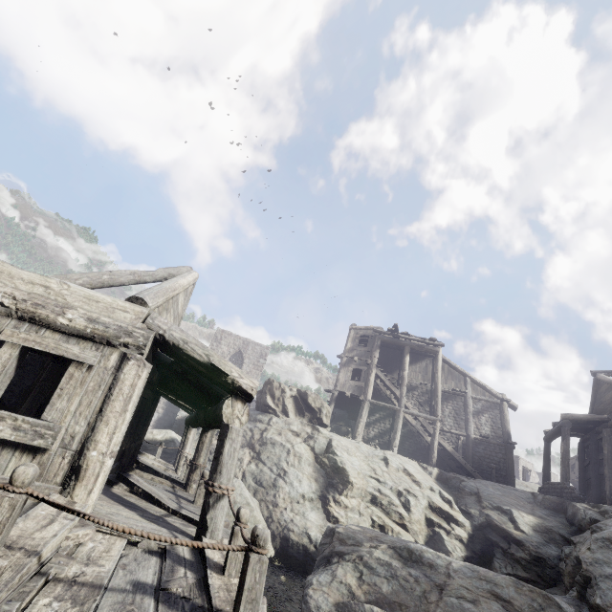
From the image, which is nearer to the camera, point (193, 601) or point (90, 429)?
point (193, 601)

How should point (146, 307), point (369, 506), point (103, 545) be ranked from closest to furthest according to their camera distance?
point (103, 545)
point (146, 307)
point (369, 506)

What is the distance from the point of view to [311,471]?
14094 millimetres

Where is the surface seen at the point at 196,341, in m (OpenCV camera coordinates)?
(-2.09, 0.68, 5.83)

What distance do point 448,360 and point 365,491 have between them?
1411 cm

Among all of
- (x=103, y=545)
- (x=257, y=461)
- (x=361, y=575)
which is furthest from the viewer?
(x=257, y=461)

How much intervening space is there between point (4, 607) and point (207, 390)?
15.4 ft

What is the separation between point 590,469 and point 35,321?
28.0 meters

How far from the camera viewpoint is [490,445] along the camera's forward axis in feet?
68.7

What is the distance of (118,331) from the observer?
5.22 m

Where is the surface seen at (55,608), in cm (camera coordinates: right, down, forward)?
(-211, 256, 259)

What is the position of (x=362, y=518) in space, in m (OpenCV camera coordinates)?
(2.41, 9.01, 12.95)

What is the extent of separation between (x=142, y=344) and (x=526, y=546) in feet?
53.5

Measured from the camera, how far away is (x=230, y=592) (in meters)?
3.37

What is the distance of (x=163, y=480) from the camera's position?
8.77 m

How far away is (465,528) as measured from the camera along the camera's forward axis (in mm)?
13727

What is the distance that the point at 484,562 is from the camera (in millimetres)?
13250

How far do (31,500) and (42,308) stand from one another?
2.76 meters

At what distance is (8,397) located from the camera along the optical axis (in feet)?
20.6

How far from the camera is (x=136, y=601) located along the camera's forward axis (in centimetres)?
298

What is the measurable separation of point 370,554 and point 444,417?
1730 centimetres

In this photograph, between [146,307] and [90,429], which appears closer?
[90,429]

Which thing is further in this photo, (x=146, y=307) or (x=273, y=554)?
(x=273, y=554)
